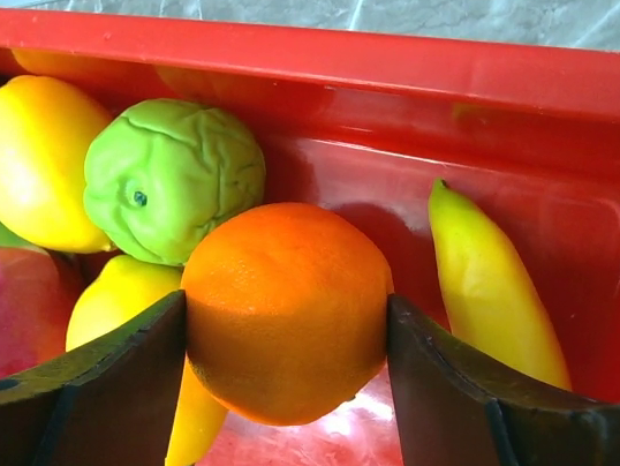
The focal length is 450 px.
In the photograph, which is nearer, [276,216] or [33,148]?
[276,216]

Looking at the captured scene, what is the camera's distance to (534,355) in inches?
5.28

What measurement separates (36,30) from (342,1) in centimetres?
11.7

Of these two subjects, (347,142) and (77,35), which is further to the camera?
(347,142)

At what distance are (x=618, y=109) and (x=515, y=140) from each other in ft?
0.129

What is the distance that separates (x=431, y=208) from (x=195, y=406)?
11.5 centimetres

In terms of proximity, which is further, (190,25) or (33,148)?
(33,148)

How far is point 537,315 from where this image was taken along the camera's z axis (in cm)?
13.7

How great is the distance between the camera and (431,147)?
16.5cm

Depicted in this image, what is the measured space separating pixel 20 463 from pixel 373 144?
152 millimetres

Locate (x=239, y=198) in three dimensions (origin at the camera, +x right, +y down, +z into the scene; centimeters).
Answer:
(-2.6, -1.2, 16.4)

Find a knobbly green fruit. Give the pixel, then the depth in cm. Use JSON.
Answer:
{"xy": [173, 175], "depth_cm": 14.9}

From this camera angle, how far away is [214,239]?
0.139 meters

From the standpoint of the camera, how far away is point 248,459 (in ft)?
0.700

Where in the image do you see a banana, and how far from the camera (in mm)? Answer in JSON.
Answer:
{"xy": [490, 285], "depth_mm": 139}

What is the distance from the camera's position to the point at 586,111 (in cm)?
9.2

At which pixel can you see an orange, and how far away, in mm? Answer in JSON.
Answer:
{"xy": [285, 310], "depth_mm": 122}

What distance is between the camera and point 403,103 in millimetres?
128

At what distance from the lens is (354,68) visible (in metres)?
0.110

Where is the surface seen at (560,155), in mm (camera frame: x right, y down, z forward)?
(72, -22, 132)
